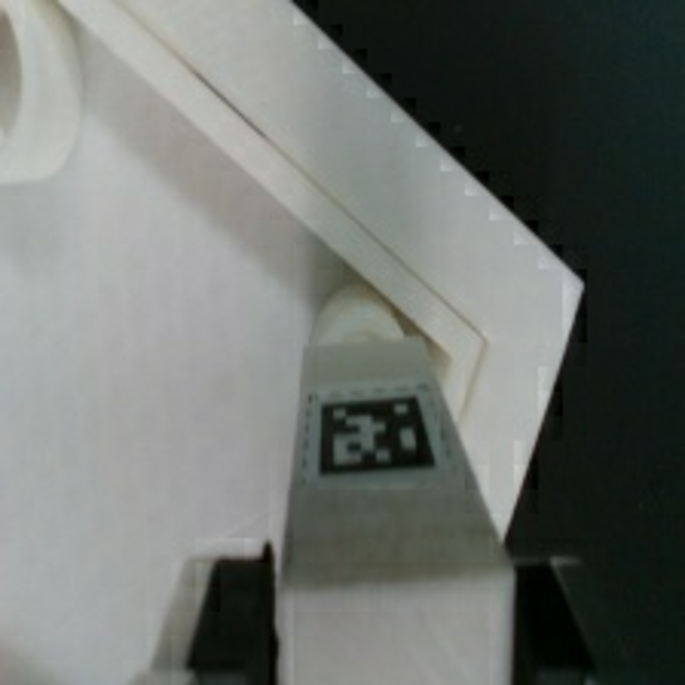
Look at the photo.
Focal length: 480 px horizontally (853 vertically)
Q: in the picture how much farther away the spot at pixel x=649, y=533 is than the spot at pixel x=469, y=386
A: It's 0.037 metres deeper.
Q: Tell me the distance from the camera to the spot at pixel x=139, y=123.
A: Depth: 0.152 metres.
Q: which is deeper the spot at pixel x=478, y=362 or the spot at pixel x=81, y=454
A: The spot at pixel x=81, y=454 is deeper.
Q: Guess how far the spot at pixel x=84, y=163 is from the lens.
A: That's 0.153 metres.
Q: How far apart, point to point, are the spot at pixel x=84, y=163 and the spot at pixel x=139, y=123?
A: Best guess: 0.019 metres.
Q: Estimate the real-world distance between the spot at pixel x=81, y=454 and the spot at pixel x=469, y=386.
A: It's about 0.128 metres.
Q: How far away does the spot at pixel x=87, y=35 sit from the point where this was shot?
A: Close to 0.148 metres.
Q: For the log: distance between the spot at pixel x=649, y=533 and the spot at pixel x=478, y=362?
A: Roughly 0.088 metres.
